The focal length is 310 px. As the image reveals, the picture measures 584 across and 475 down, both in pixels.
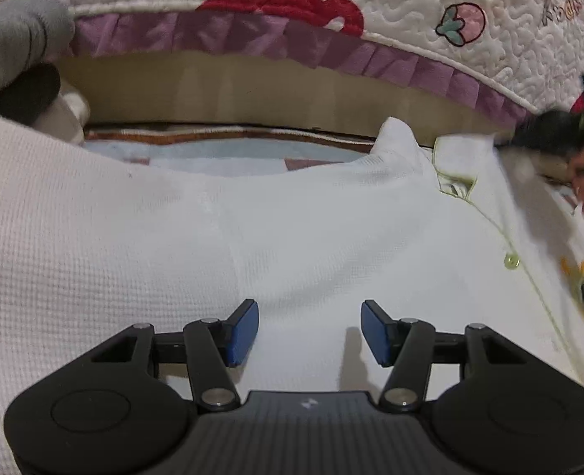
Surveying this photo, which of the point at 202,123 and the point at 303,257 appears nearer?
the point at 303,257

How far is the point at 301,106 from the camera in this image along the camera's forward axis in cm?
35.3

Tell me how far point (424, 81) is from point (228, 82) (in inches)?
9.57

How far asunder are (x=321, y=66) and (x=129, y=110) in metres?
0.22

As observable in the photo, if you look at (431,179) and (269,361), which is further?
(431,179)

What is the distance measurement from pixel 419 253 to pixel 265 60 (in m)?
0.25

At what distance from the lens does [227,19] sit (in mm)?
249

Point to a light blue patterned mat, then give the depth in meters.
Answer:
(204,151), 0.303 meters

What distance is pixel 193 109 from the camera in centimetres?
32.8

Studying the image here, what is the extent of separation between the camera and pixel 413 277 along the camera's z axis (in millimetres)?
212

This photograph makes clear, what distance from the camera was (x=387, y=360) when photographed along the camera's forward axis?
0.11m

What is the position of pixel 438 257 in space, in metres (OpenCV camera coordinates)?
(0.116, 0.016, 0.229)

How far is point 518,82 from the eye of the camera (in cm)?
34.4

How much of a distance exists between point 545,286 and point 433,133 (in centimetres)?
27.2

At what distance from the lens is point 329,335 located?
0.18 meters

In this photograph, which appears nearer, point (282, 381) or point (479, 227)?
point (282, 381)

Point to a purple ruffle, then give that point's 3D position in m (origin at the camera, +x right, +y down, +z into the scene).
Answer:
[262, 38], at (-0.031, -0.198, 0.266)

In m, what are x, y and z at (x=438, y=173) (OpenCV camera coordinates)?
(0.186, -0.082, 0.361)

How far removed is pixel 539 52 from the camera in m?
0.30

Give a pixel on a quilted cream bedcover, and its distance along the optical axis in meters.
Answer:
(429, 25), 0.284 meters

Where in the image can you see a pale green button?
(511, 261)
